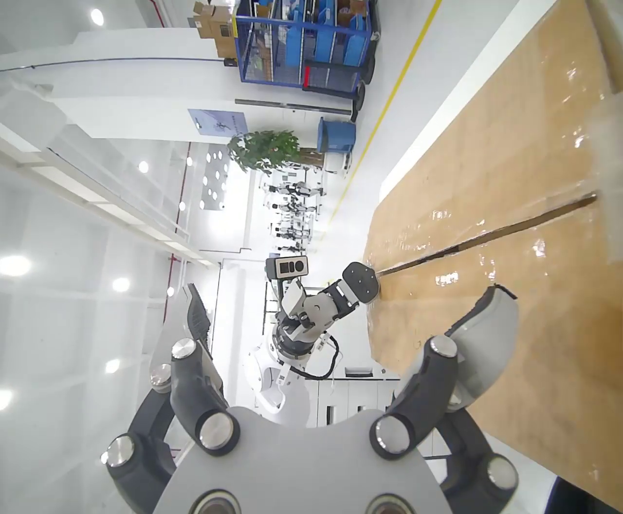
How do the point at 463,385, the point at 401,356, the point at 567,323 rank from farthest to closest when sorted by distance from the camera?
the point at 401,356, the point at 567,323, the point at 463,385

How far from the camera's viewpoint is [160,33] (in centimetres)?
243.5

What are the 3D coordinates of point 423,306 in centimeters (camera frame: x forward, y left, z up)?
(22.9, -11.3, -4.4)

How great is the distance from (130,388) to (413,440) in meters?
5.225

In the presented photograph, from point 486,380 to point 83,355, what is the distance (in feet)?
15.038

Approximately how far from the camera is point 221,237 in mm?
5025

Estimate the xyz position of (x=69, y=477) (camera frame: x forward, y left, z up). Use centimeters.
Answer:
(272.1, 303.7, -274.3)

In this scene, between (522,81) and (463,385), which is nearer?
(463,385)

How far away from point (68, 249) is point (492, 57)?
14.469 ft

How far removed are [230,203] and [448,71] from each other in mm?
4394

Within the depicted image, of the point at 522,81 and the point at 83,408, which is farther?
the point at 83,408

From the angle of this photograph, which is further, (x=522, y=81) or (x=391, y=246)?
(x=391, y=246)

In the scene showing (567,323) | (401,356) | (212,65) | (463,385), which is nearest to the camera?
(463,385)

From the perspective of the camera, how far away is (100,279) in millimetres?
3472

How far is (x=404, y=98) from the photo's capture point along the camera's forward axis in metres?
2.002

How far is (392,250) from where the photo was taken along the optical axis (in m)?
0.303

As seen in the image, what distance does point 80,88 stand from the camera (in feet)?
7.835

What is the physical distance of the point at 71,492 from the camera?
8.847 ft

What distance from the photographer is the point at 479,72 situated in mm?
382

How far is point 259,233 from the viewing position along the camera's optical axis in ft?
16.794

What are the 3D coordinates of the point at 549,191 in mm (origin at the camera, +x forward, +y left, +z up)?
(113, -125, 37)

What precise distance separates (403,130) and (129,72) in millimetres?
3061

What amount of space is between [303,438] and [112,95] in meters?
3.763
